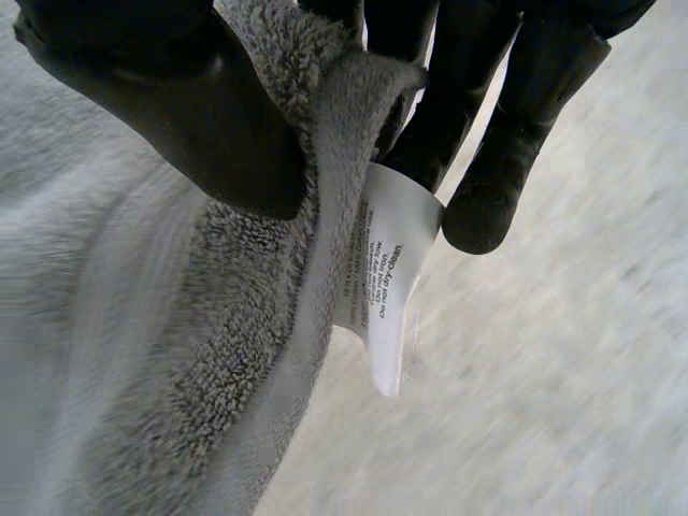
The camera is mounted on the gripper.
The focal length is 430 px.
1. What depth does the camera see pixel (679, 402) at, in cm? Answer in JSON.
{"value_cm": 48.0}
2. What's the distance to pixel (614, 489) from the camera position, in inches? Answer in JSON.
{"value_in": 18.2}
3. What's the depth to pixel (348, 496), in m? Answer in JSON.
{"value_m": 0.467}
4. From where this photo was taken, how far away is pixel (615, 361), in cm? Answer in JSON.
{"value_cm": 49.5}
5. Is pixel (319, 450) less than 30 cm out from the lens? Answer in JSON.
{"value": false}
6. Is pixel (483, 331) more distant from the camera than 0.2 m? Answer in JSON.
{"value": true}
